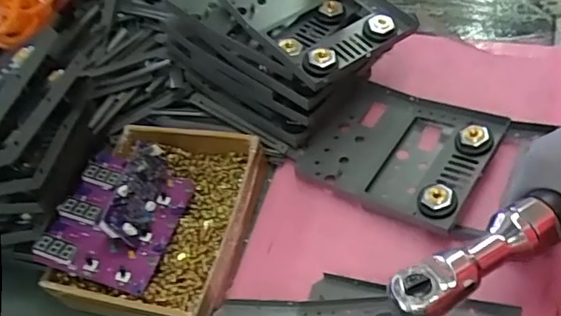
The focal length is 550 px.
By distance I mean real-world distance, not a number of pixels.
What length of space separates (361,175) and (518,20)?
0.310m

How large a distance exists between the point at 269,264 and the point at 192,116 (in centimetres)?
21.9

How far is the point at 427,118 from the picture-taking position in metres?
0.621

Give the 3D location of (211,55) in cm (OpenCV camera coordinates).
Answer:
(-8.2, -12.0, 64.5)

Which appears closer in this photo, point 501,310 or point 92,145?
point 501,310

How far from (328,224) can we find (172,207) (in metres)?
0.170

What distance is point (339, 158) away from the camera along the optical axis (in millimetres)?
611

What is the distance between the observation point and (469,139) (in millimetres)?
561

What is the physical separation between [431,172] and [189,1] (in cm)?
34.1

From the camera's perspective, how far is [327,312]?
51.0 centimetres

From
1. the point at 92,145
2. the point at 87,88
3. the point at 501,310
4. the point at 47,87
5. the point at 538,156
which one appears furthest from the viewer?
the point at 92,145

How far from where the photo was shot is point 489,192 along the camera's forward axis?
1.787 feet

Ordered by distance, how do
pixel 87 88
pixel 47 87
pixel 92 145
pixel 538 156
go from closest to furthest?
pixel 538 156
pixel 47 87
pixel 87 88
pixel 92 145

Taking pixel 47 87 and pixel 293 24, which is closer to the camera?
pixel 47 87

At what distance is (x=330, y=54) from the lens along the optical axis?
1.875ft

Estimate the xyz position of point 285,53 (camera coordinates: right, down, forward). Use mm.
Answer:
(5, -112, 585)

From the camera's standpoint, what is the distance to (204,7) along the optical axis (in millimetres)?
643

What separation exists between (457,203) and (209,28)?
330 mm

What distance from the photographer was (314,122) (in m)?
0.634

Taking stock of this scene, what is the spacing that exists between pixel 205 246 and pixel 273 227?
84 millimetres

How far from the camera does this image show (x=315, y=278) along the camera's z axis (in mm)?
551

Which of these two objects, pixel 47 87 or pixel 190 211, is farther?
pixel 190 211

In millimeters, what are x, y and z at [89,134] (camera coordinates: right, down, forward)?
(-230, -28, 658)
